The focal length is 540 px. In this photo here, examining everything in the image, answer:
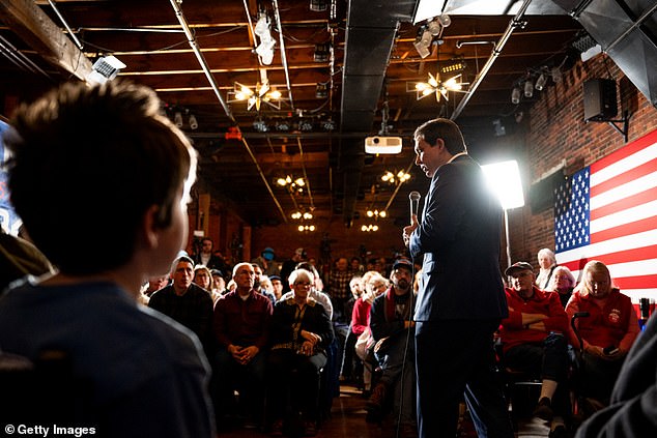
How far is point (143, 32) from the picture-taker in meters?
6.34

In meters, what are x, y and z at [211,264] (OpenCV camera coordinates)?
(-2.14, 0.84, 9.86)

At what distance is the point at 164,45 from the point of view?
645 cm

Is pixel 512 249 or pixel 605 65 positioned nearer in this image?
pixel 605 65

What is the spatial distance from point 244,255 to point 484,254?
17.9 m

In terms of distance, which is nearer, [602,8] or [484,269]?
[484,269]

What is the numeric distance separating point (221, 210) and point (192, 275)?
39.5 feet

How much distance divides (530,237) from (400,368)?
201 inches

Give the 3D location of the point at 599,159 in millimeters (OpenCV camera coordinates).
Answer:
(3301, -720, 6535)

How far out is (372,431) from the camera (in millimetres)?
4344

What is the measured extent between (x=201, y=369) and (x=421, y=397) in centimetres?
183

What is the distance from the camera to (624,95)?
237 inches

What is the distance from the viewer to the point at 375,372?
207 inches

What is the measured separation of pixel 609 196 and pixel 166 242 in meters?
6.53

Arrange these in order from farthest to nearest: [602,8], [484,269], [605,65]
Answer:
[605,65] > [602,8] > [484,269]

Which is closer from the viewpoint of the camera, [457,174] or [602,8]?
[457,174]

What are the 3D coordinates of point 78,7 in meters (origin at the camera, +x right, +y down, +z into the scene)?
(-2.68, -2.26, 5.74)

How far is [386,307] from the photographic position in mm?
4906

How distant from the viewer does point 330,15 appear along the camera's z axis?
5695 mm

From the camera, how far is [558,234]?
7656 mm

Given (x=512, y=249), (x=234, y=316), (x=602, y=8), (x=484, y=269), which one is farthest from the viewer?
(x=512, y=249)

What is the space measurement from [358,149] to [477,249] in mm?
7573

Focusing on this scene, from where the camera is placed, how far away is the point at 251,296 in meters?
5.05
